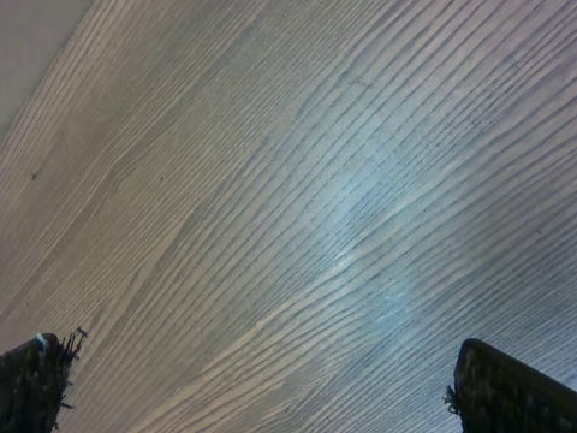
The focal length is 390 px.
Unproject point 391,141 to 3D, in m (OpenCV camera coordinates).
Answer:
(0.080, -0.059, 0.310)

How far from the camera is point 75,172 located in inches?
16.50

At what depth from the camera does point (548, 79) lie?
0.902ft

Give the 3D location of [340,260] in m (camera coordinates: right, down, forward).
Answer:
(0.043, 0.036, 0.326)

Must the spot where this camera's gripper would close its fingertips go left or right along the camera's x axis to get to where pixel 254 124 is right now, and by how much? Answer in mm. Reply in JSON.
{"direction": "left", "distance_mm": 26}

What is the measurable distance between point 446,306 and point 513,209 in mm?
85

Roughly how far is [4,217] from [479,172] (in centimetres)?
51.9

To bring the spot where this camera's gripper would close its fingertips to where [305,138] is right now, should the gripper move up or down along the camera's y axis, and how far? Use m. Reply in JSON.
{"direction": "up", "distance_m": 0.100}

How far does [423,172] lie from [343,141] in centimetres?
6.8

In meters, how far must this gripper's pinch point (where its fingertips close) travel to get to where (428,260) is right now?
0.24

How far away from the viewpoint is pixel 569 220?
0.27 meters

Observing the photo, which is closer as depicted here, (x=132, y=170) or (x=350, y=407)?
(x=350, y=407)

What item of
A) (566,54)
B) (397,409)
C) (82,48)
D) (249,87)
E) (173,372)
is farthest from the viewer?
(82,48)

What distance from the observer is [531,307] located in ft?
0.93

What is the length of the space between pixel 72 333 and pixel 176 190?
0.21 m

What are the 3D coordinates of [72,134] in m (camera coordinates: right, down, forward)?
(-0.240, -0.092, 0.419)

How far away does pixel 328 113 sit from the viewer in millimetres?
325

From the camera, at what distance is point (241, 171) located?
1.158 feet

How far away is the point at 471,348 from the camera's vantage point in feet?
0.30

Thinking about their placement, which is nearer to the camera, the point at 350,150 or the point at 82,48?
the point at 350,150

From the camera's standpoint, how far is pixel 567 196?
10.77 inches

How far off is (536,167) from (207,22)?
301mm

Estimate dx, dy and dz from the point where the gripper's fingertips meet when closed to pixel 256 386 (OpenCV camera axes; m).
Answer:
(-0.024, 0.120, 0.259)

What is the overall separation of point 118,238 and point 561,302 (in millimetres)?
390

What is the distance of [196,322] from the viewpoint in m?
0.37

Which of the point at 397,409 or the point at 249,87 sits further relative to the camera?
the point at 249,87

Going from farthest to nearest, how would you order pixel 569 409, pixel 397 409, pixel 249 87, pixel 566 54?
pixel 249 87, pixel 397 409, pixel 566 54, pixel 569 409
